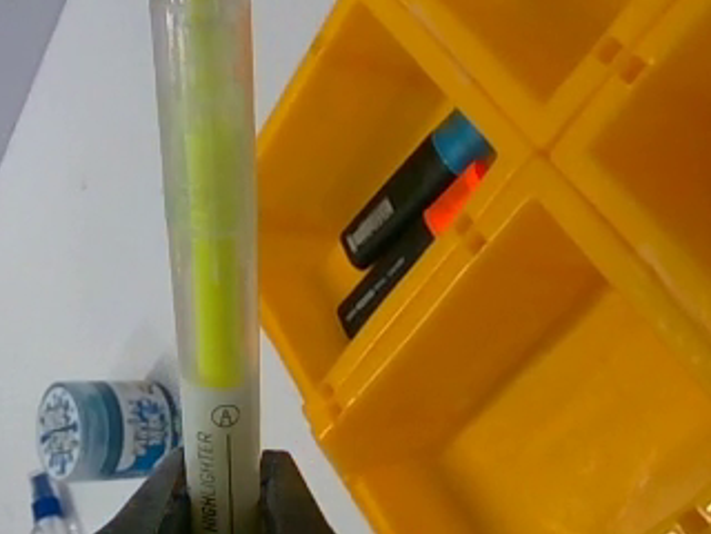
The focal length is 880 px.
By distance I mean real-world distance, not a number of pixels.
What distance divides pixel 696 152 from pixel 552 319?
8.4cm

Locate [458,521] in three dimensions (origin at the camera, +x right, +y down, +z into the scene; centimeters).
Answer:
(4.5, 11.0, 37.6)

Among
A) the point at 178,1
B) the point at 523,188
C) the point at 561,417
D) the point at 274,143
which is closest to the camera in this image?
the point at 178,1

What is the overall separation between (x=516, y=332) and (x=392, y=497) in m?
0.089

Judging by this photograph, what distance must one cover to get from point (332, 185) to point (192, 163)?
332 mm

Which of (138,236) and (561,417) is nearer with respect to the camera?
(561,417)

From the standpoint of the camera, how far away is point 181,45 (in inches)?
3.33

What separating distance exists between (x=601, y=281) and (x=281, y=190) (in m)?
0.148

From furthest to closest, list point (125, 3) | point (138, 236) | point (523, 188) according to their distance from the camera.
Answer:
1. point (125, 3)
2. point (138, 236)
3. point (523, 188)

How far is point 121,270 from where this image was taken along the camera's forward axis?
61.6 cm

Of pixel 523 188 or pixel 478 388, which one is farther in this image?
pixel 478 388

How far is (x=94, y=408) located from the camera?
512 millimetres

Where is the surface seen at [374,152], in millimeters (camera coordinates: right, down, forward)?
(8, -52, 418)

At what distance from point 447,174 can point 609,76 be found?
0.411 ft

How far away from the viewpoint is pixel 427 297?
0.311m

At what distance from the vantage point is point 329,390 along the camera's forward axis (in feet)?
1.127

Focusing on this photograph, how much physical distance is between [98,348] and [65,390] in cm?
11.7

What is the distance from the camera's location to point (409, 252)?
0.400 metres

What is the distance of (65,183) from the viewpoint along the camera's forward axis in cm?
69.2

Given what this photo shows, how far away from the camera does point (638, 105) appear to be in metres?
0.272

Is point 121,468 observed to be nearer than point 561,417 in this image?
No

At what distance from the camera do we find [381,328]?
327 mm

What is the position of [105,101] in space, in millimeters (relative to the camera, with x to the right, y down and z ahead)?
(-187, -123, 652)
